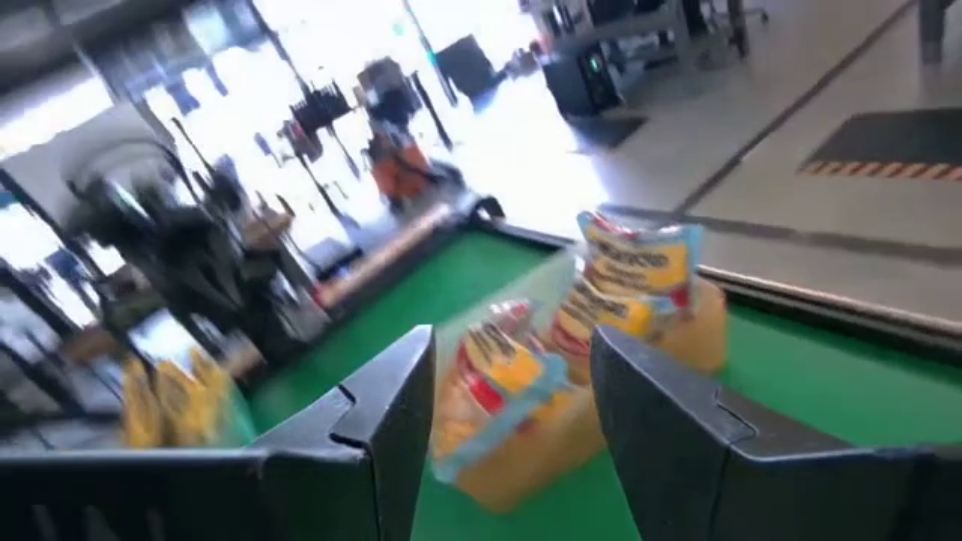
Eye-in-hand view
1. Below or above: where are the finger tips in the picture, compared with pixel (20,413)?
above
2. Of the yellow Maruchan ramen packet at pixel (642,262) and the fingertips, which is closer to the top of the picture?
the yellow Maruchan ramen packet at pixel (642,262)
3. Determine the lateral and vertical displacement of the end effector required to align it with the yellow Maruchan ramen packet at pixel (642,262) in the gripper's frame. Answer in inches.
right by 5.3 inches; down by 3.6 inches
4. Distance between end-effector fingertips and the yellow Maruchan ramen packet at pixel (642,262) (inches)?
~14.0 inches
